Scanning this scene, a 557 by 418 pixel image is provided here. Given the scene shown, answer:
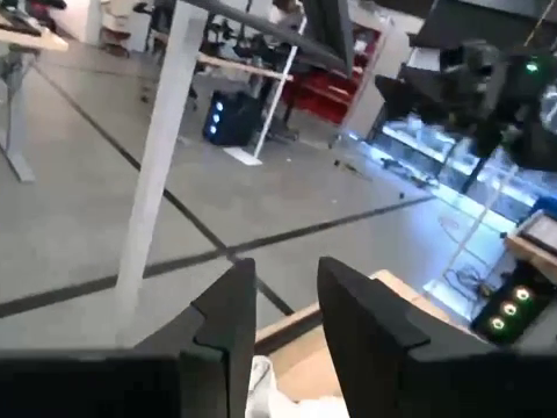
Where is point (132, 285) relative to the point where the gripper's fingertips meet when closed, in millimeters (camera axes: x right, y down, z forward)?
(-246, 106, 500)

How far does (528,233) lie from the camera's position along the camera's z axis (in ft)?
8.061

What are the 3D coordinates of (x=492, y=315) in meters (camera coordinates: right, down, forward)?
(1.450, 0.721, 2.613)

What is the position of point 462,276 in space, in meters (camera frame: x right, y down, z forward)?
(1.485, 0.551, 3.116)

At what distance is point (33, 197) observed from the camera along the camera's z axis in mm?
2084

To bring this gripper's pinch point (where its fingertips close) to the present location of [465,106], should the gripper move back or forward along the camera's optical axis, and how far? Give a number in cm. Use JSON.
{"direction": "forward", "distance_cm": 36.0}

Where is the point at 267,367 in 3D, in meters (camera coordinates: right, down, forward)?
(-0.015, 0.203, 0.478)

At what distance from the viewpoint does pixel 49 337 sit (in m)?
1.366

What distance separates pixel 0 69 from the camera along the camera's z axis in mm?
2018

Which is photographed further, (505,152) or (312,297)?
(312,297)

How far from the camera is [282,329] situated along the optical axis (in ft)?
2.096

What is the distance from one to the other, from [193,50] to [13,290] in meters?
1.566

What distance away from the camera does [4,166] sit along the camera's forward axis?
2236 mm

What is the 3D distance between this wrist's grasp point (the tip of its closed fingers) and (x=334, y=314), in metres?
0.021

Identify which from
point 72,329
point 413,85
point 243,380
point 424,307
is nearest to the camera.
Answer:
point 243,380

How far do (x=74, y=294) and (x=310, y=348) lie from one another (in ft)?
4.401

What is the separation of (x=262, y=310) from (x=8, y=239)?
4.322 feet

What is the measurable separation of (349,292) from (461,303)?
316.9cm

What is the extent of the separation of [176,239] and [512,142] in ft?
6.836

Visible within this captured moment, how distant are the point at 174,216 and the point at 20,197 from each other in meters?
0.935

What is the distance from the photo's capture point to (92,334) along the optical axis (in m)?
1.448

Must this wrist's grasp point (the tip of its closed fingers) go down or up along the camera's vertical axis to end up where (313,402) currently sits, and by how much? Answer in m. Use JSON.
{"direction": "down", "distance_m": 0.221}

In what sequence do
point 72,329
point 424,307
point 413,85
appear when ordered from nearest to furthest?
point 413,85, point 424,307, point 72,329

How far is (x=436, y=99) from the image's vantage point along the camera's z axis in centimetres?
47.7

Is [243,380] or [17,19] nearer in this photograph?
[243,380]

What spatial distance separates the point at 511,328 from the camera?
8.227 feet

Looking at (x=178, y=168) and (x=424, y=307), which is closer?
(x=424, y=307)
